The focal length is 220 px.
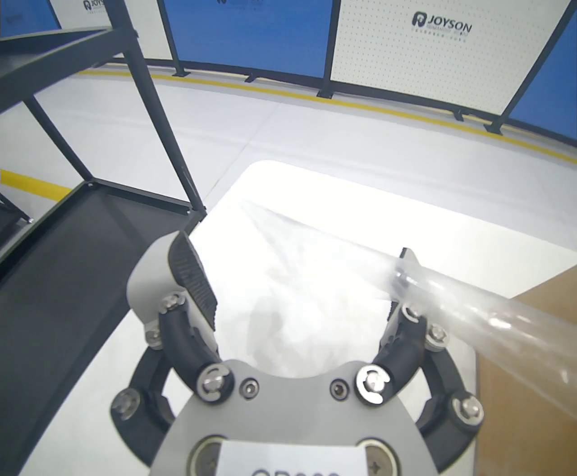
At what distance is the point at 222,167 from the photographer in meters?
1.252

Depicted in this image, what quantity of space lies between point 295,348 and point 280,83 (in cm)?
237.7

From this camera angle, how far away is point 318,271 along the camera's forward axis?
0.224m

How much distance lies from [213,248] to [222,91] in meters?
2.138

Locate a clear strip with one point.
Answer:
(473, 310)

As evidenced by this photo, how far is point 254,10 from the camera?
1.512 meters

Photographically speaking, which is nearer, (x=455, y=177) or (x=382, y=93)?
(x=455, y=177)

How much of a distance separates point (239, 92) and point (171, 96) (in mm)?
579

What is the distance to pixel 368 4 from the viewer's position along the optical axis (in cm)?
136.2

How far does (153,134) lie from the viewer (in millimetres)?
1408

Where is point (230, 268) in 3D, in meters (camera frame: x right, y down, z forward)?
(-0.066, 0.032, 0.220)

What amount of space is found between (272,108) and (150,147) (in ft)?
3.130

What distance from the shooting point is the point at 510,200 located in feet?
3.912

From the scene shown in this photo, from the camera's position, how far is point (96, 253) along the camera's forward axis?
46.4cm

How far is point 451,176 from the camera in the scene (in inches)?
51.16

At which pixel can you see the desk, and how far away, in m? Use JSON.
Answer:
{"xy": [361, 203], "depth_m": 0.279}

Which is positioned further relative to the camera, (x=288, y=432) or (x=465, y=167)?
(x=465, y=167)

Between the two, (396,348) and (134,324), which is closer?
(396,348)

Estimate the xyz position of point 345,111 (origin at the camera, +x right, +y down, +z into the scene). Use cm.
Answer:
(41.5, -103.6, 173.0)
